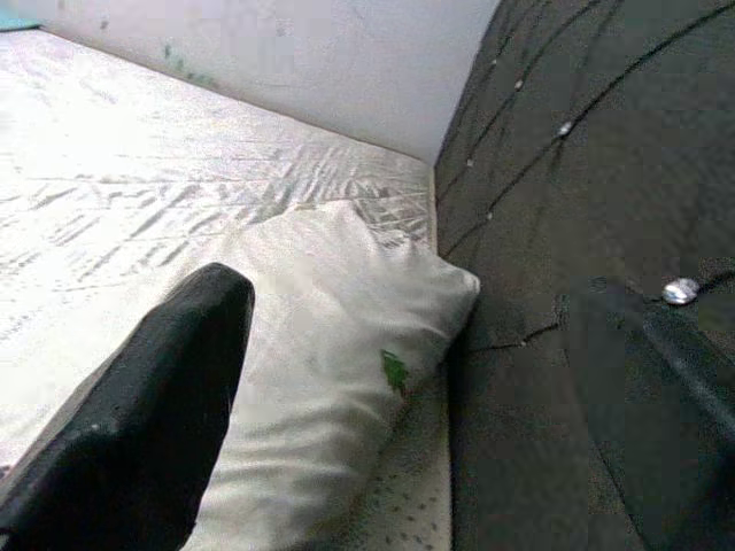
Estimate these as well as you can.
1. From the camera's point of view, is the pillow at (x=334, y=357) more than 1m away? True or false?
false
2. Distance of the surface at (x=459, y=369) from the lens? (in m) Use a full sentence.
The surface at (x=459, y=369) lies at roughly 0.63m from the camera.
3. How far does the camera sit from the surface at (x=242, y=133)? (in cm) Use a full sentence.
Seen from the camera, the surface at (x=242, y=133) lies at a depth of 117cm.
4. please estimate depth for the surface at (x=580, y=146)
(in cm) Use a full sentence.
The surface at (x=580, y=146) has a depth from the camera of 48cm.
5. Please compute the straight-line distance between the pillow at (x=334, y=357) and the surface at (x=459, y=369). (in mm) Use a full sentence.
The pillow at (x=334, y=357) and the surface at (x=459, y=369) are 260mm apart.
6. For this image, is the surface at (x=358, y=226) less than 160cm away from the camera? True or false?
true
